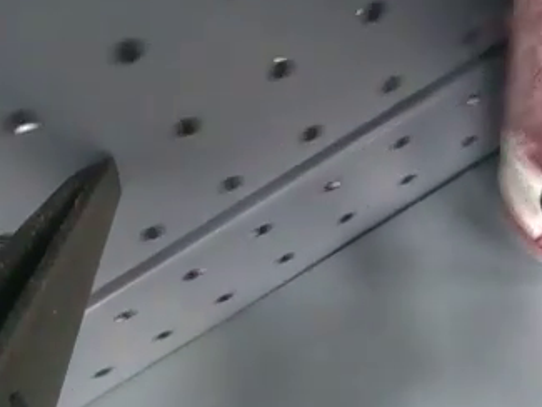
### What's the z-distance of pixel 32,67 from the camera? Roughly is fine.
10 cm.

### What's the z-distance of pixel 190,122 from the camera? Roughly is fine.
13 cm.

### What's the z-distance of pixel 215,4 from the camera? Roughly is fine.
11 cm.

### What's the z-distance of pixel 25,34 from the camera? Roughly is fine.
10 cm.

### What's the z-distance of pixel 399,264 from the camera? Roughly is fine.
19 cm.

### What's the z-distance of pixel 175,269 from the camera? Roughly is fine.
17 cm.

